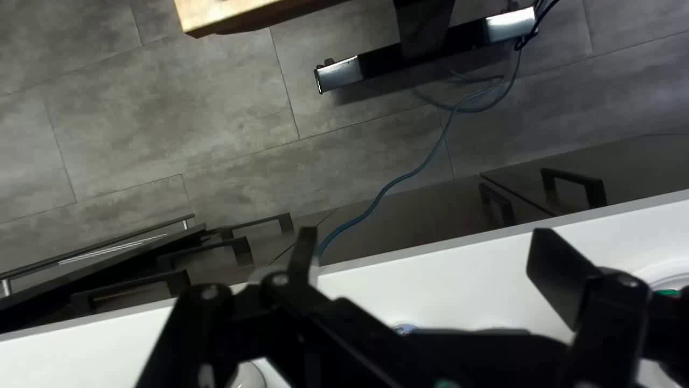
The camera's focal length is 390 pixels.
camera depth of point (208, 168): 139.2 centimetres.
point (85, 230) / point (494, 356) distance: 180.1 centimetres.
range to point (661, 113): 104.3 centimetres.
